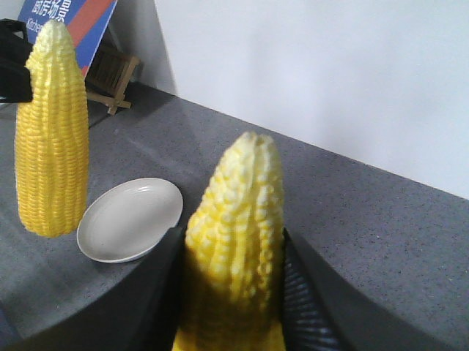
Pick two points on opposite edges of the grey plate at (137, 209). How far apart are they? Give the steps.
Physical size: about 20.1 cm
Opposite edges: (90, 258), (167, 180)
Apparent size = sqrt((167 - 90)^2 + (258 - 180)^2) = 110 px
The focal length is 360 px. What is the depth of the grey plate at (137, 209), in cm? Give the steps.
Distance from the camera = focal length * physical size / apparent size = 360 * 20.1 / 110 = 65.8 cm
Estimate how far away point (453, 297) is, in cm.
45.7
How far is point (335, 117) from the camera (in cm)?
66.9
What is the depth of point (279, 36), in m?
0.665
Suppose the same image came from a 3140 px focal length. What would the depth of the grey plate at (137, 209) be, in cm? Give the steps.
Distance from the camera = focal length * physical size / apparent size = 3140 * 20.1 / 110 = 573.8 cm
